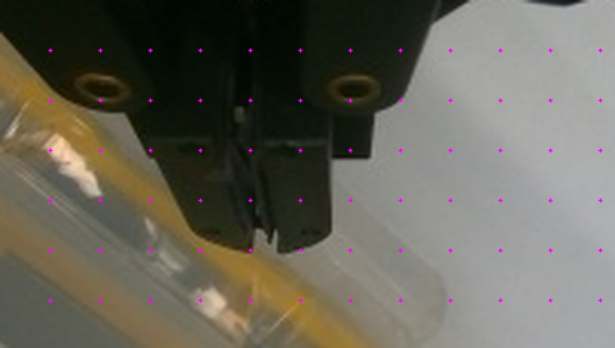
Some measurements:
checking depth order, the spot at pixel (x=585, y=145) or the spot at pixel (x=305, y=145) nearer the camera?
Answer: The spot at pixel (x=305, y=145).
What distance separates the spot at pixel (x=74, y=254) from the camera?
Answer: 22.1 centimetres.
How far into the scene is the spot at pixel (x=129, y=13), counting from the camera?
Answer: 6.6 centimetres.
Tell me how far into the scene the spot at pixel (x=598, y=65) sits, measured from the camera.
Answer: 32.3 centimetres.
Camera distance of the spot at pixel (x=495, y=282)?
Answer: 35.3 centimetres.
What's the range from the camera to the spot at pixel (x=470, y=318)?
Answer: 35.9 centimetres.
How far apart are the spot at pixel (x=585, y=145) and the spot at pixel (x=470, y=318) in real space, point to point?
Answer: 11.1 centimetres.
